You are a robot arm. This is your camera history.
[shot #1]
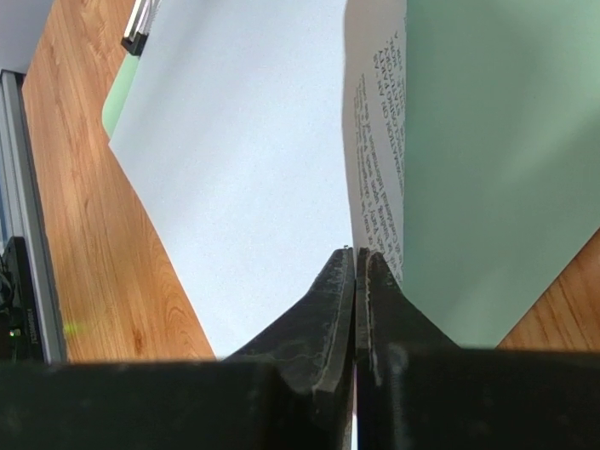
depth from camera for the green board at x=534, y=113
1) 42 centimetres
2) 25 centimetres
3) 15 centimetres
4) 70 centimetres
3
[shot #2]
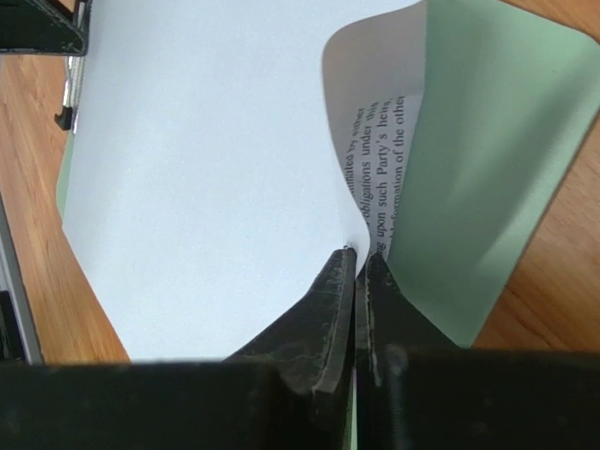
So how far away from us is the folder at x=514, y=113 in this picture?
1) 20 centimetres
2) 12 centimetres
2
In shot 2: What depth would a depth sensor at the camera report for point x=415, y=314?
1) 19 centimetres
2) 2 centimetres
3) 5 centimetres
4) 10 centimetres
4
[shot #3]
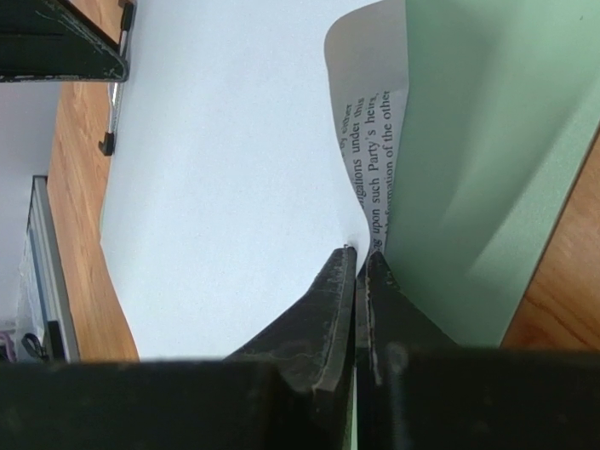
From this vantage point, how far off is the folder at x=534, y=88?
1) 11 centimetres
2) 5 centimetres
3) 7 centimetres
1
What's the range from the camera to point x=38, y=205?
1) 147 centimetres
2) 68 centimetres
2
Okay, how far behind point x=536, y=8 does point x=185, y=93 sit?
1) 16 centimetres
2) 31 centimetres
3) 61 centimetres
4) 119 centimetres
1
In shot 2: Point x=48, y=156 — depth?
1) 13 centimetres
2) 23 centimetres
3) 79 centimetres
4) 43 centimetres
4
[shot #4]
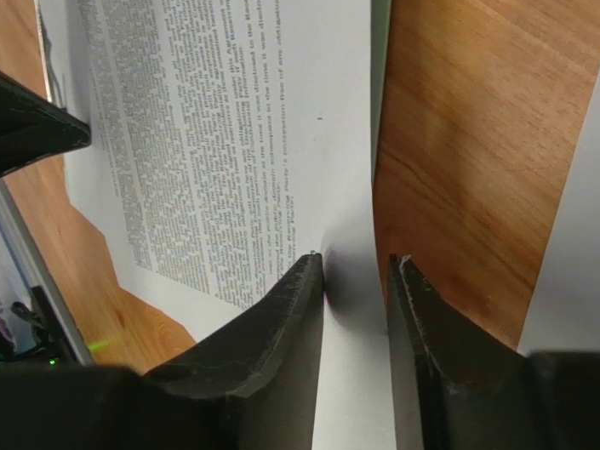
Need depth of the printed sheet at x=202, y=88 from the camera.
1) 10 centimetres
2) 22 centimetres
2
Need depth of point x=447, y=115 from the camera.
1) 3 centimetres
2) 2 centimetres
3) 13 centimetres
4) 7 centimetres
3
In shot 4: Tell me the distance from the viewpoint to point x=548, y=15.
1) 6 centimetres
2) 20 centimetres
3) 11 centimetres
3
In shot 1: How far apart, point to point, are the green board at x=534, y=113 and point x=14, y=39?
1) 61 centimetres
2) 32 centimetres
1
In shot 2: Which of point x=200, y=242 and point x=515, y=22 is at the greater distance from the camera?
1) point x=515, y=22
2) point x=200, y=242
2
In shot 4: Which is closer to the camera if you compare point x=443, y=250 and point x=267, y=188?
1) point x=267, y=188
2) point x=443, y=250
2
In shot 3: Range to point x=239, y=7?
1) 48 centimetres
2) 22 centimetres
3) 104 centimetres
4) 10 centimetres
2
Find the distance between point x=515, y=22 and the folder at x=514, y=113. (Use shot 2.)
2 centimetres.
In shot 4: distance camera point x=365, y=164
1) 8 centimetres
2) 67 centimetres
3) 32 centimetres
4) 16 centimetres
4
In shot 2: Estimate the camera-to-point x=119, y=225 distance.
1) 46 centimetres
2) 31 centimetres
2
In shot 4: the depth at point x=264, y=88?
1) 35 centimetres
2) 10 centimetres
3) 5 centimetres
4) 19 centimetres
4
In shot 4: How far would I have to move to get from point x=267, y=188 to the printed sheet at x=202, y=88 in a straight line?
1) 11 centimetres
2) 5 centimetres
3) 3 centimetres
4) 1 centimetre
2
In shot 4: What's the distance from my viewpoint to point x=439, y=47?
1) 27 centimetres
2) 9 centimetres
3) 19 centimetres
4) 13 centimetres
4
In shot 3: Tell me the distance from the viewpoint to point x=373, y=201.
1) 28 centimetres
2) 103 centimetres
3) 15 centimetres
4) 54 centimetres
3
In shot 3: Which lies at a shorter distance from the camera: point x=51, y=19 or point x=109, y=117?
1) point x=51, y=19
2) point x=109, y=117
1
